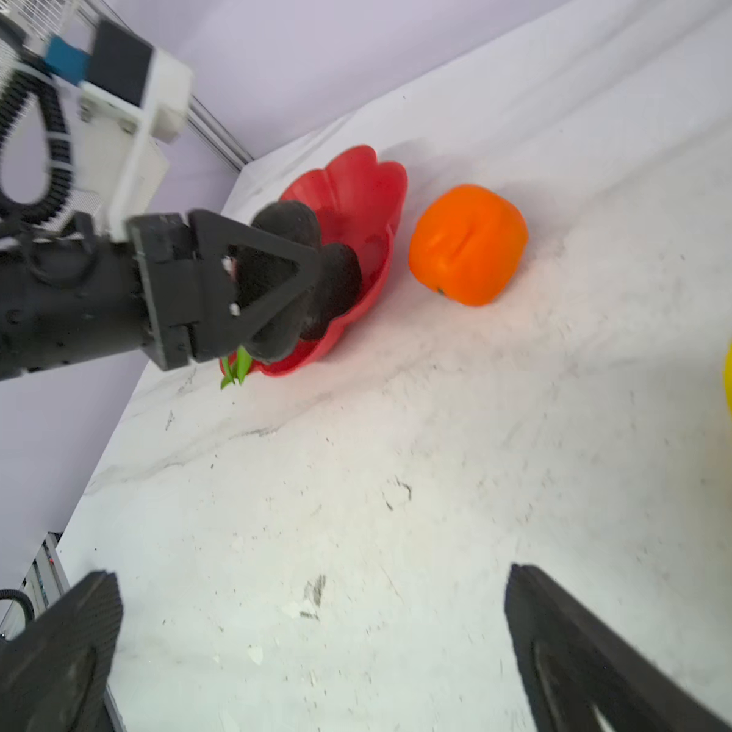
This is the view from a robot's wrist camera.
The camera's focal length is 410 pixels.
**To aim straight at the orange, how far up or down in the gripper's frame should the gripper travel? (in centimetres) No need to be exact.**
Up: 3 cm

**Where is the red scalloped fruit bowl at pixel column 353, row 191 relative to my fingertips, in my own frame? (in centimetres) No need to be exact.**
Right: 5 cm, then up: 3 cm, then forward: 40 cm

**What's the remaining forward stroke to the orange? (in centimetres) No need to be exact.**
About 20 cm

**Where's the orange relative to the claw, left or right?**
Right

